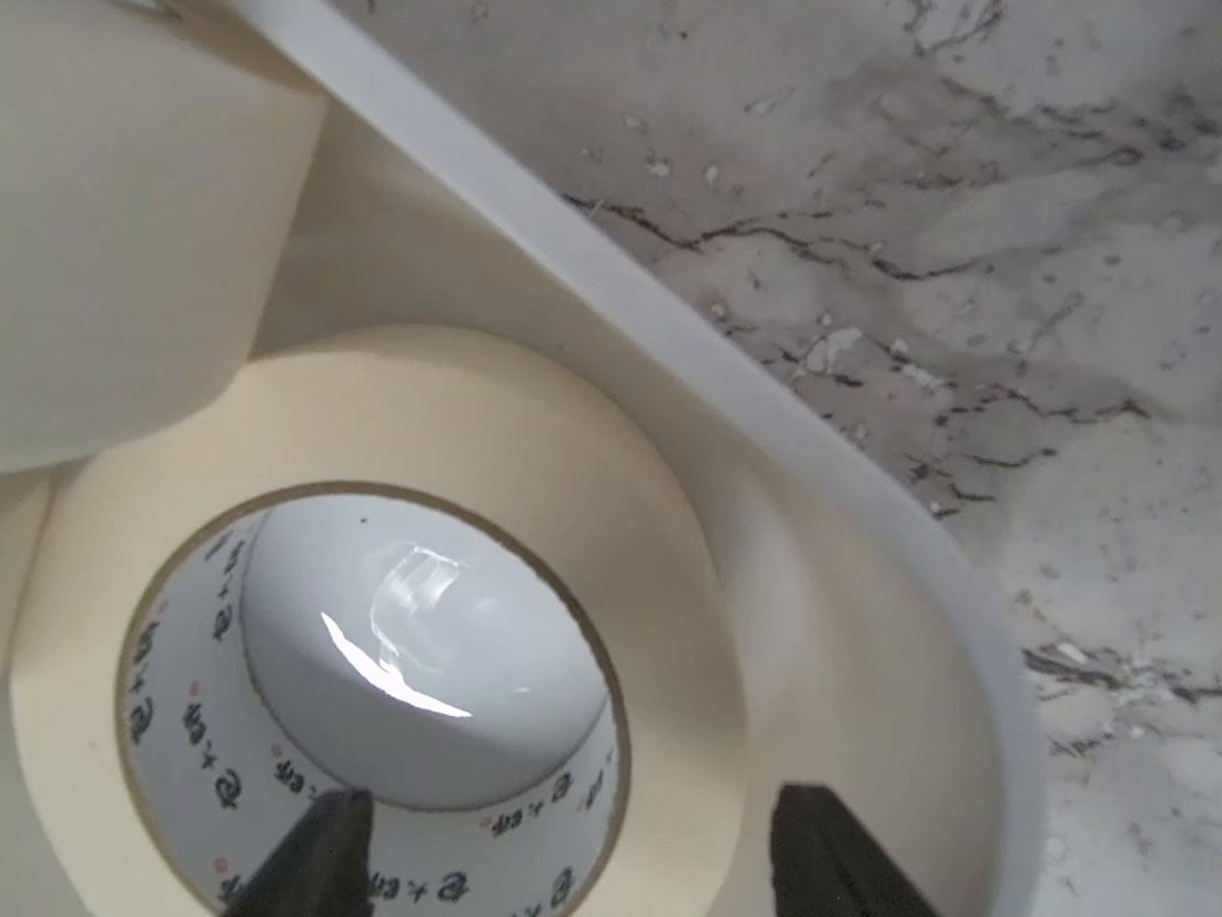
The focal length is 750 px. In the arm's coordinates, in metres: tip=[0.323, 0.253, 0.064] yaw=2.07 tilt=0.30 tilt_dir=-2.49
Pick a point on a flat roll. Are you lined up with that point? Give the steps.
Flat roll: pixel (380, 412)
Where the gripper would land: (567, 644)
Gap right in the picture: about -0.027 m
Gap up in the picture: about 0.048 m
Picture right, in the arm's axes = (cos(yaw), sin(yaw)) = (cos(2.07), sin(2.07)) = (-0.479, 0.878)
Picture up, in the arm's axes = (-sin(yaw), cos(yaw)) = (-0.878, -0.479)
Move = gap right * picture right + gap up * picture up = -0.027 * (-0.479, 0.878) + 0.048 * (-0.878, -0.479) = (-0.029, -0.047) m
New position = tip + move = (0.323, 0.253) + (-0.029, -0.047) = (0.294, 0.206) m
Length of the move = sqrt((-0.029)^2 + (-0.047)^2) = 0.055 m
Lined up (within 0.02 m)? 0.055 >= 0.02, so no
